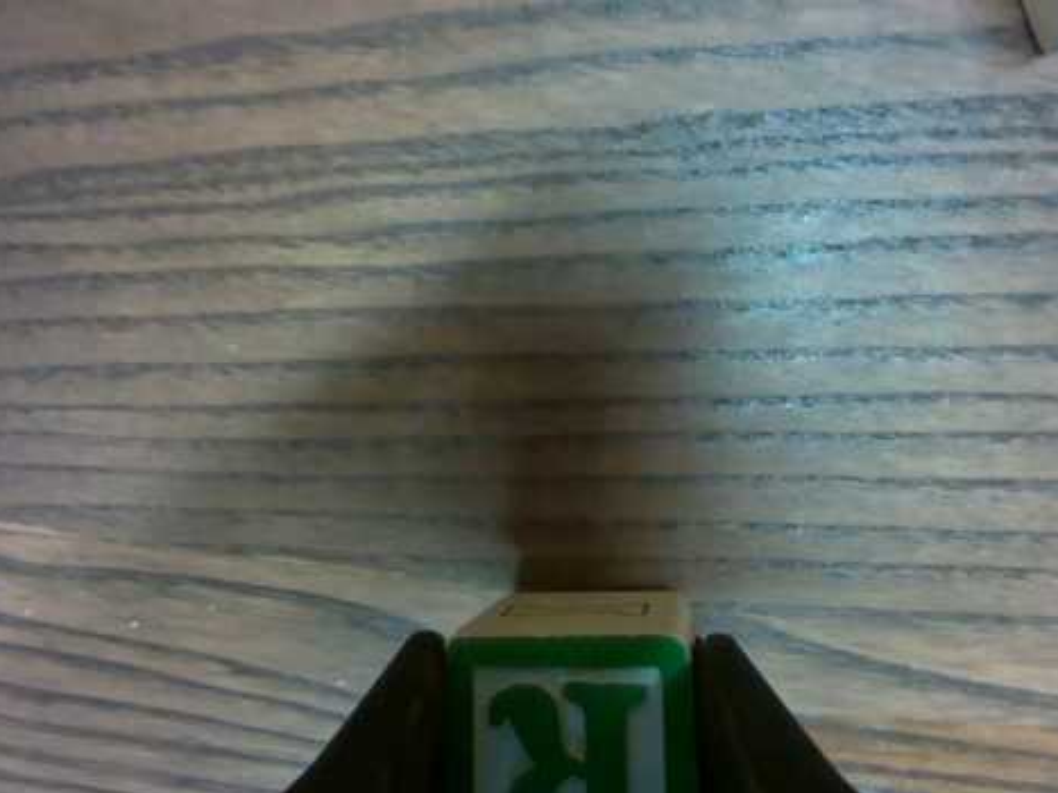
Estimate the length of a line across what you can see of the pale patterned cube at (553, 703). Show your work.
Real span: about 2.7 cm
Edges: (451, 703), (689, 703)
Span in the image = 689 - 451 = 238 px
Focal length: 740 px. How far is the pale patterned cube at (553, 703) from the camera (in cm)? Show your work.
Depth = focal length * real span / span in the image = 740 * 2.7 / 238 = 8.4 cm
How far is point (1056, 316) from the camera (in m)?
0.116
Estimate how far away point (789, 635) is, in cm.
12.1
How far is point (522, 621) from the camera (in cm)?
9.6
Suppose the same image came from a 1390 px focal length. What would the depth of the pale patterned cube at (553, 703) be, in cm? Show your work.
Depth = focal length * real span / span in the image = 1390 * 2.7 / 238 = 15.8 cm
